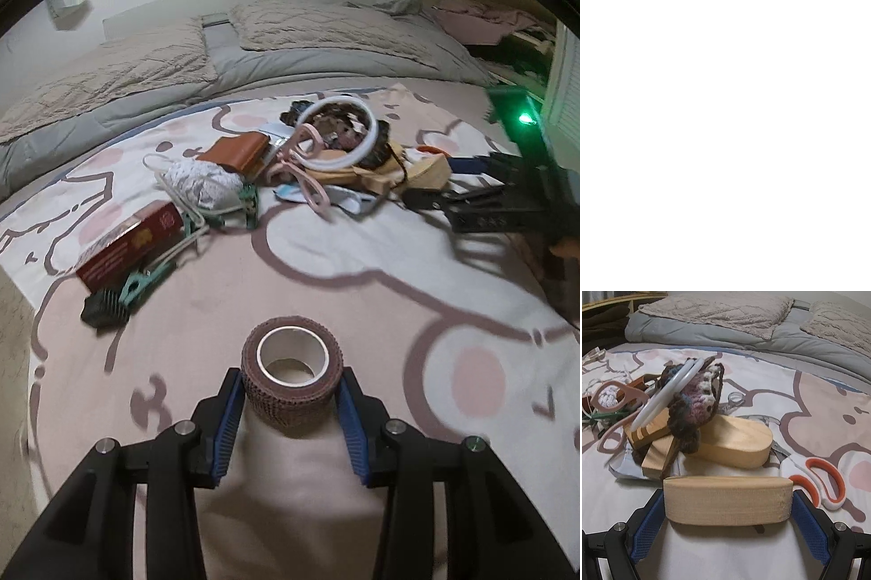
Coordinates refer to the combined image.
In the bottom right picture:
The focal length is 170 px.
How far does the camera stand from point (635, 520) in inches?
2.84

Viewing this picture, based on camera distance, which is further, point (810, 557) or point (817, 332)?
point (817, 332)

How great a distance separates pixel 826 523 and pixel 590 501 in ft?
0.56

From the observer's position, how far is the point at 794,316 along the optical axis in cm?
62.4

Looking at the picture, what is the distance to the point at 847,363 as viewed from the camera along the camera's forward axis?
453mm

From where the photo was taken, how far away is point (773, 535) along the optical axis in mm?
95

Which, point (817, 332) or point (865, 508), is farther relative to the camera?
point (817, 332)

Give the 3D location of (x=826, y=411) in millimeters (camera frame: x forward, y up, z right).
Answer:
(226, 39, 154)

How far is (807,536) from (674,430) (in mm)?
110

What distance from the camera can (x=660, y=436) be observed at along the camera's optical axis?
139 millimetres

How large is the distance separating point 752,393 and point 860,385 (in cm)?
41.9

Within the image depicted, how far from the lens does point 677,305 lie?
0.60m

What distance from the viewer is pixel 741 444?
137 millimetres

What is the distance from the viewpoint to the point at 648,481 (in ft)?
0.41

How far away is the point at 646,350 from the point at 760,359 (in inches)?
12.67

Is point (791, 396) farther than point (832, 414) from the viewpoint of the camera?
Yes

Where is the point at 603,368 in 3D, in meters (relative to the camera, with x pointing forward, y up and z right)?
(0.393, 0.213, -0.378)
